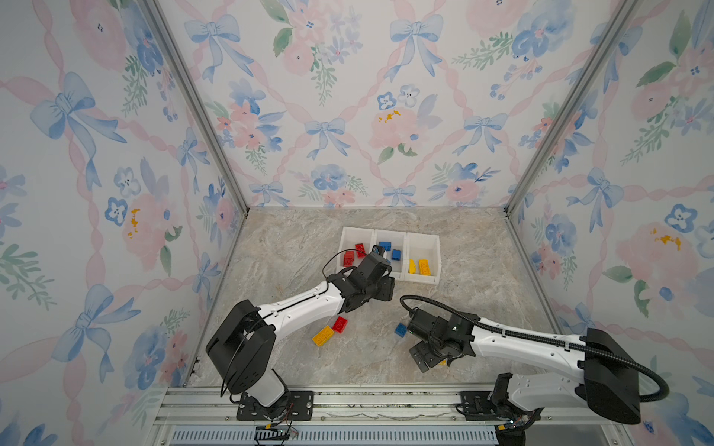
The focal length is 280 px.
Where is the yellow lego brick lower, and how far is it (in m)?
(325, 333), 0.867 m
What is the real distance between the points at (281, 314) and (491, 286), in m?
0.790
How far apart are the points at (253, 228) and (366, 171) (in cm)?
52.8
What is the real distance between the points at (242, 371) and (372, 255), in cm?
35.3
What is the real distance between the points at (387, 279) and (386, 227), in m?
0.440
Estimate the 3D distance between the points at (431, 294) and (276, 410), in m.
0.587
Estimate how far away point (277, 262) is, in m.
1.059
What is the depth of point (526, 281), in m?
1.013
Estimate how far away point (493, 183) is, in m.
1.167
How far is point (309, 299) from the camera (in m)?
0.539
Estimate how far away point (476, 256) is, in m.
1.075
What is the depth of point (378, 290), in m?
0.744
